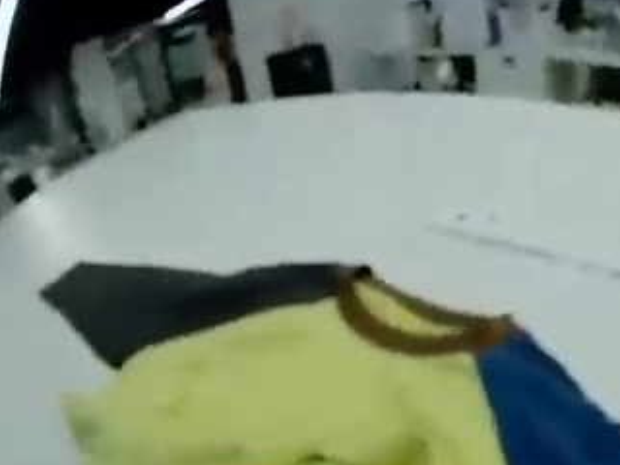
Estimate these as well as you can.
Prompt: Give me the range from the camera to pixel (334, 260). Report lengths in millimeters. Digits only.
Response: 374

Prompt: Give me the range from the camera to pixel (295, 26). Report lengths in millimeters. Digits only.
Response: 2509

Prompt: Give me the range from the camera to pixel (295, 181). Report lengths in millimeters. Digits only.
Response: 583

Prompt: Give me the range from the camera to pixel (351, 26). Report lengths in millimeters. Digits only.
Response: 2697

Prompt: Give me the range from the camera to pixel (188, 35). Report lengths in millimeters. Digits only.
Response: 4621

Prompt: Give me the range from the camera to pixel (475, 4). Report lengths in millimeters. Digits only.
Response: 1911

